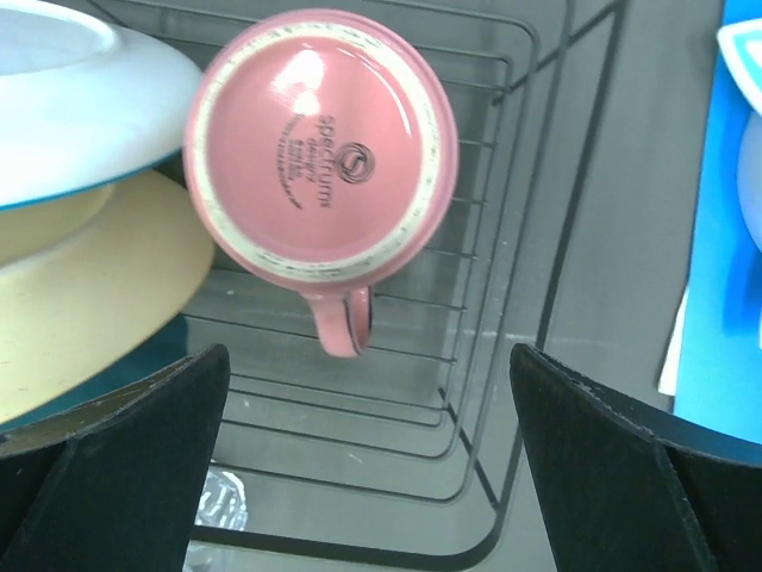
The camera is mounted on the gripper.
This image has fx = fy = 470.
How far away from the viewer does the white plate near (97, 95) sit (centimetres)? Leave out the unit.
15.5
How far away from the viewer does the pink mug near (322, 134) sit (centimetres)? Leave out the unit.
14.0
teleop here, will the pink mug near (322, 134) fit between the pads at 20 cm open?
yes
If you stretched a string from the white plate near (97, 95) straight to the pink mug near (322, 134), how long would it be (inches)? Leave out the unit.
3.2
